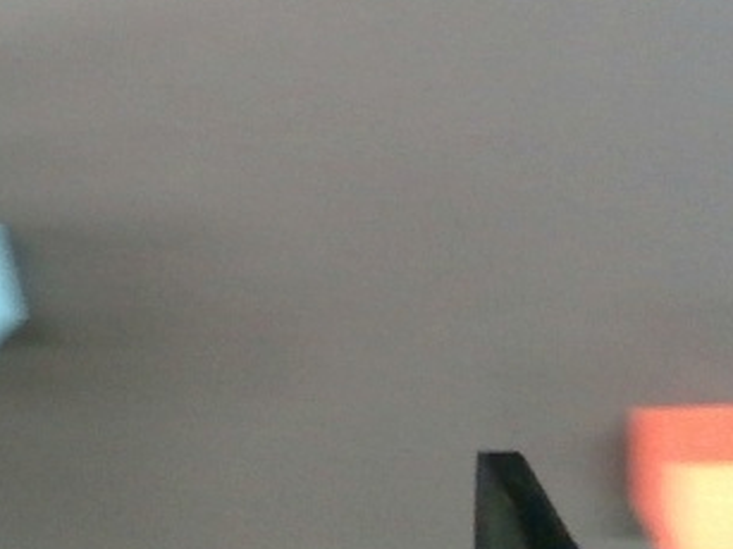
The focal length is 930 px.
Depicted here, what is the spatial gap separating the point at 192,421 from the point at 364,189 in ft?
0.596

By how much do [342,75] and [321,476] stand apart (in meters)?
0.249

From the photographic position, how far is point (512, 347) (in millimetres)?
563

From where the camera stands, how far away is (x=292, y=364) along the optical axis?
0.566 meters

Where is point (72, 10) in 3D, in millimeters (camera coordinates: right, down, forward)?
(-165, -148, 493)

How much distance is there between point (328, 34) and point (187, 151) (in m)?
0.105

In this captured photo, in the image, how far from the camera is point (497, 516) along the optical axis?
0.473 feet

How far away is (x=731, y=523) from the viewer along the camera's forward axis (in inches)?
21.04

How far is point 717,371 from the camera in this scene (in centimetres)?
56.9

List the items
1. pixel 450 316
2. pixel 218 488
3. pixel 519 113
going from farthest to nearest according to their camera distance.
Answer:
pixel 218 488
pixel 450 316
pixel 519 113

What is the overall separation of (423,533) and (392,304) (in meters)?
0.152

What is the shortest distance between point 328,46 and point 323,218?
99 mm

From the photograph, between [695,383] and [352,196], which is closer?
[352,196]

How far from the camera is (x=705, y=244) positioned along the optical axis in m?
0.543

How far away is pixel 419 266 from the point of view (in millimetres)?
546

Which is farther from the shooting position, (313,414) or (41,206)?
(313,414)

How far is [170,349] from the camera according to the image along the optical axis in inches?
22.15

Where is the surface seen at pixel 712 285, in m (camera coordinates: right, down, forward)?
(0.192, 0.004, 0.551)

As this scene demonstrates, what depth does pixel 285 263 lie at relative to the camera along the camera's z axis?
21.44 inches

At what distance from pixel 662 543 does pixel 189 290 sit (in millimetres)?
308

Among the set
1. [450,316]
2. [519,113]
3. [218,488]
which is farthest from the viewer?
[218,488]

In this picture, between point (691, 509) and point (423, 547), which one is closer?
point (691, 509)

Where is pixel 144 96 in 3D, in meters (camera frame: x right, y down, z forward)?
(-0.127, -0.101, 0.510)
